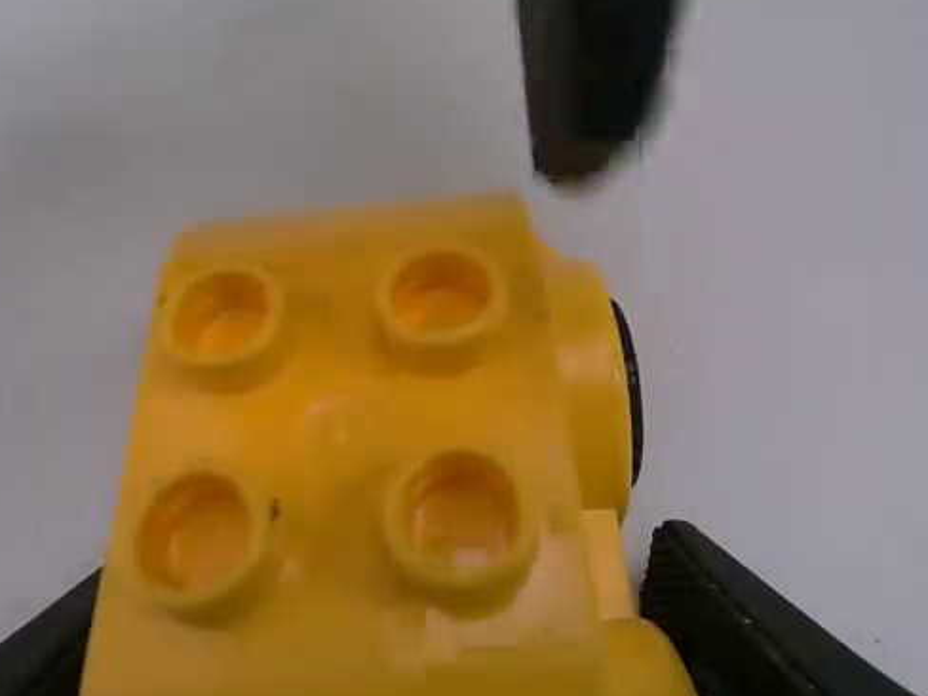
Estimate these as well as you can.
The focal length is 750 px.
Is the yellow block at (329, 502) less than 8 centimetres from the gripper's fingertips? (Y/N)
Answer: Y
